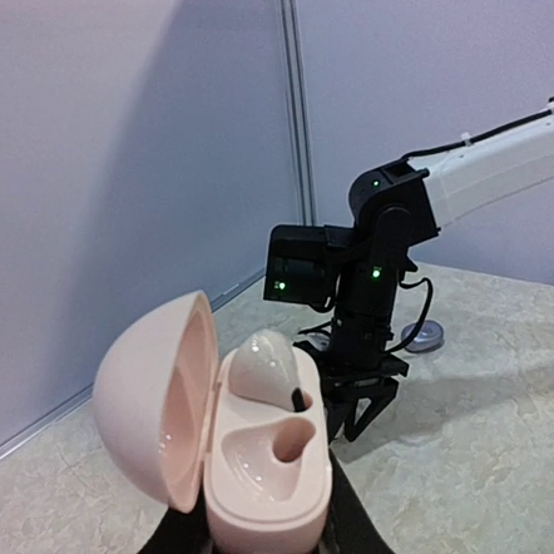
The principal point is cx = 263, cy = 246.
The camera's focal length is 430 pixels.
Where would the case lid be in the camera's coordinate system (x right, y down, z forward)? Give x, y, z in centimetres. -1.6, 2.0, 6.0
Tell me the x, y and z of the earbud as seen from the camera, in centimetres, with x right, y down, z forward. 0.0, 2.4, 7.7
